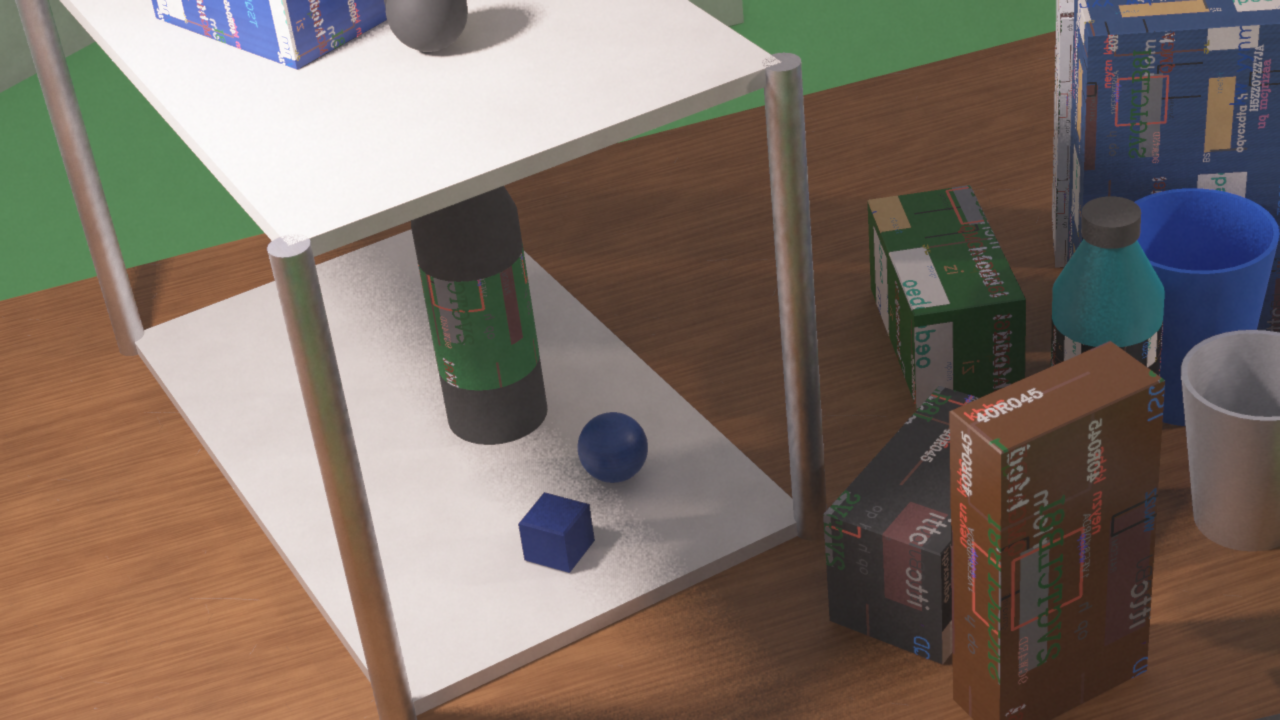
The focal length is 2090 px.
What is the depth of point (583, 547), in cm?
112.9
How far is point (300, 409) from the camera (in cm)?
126.8
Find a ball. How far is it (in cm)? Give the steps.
Position in the image: (612, 447)
Edge pixels: (577, 447), (647, 447)
Span in the image = 647 - 577 = 70 px
True span: about 3.9 cm
Depth = focal length * true span / span in the image = 2090 * 3.9 / 70 = 116.4 cm
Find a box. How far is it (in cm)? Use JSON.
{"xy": [946, 293], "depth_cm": 120.0}
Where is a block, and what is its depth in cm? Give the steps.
Position in the image: (556, 532)
Edge pixels: (519, 522), (593, 542)
Span in the image = sqrt((593 - 519)^2 + (542 - 522)^2) = 77 px
True span: about 4.3 cm
Depth = focal length * true span / span in the image = 2090 * 4.3 / 77 = 116.7 cm
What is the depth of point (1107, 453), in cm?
93.6
